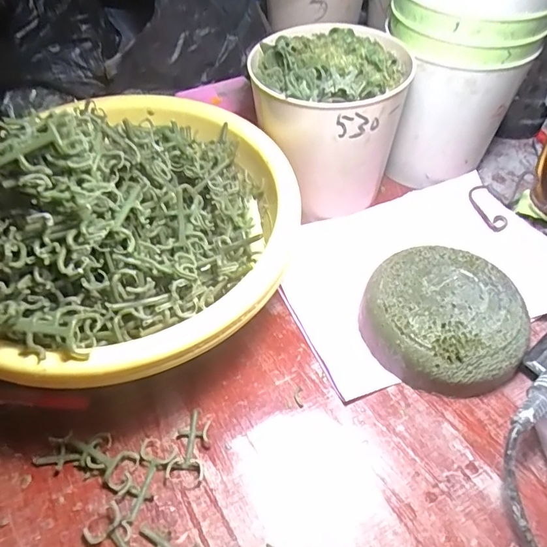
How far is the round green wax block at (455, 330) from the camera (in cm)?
30.6
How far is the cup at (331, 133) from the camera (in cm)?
35.3
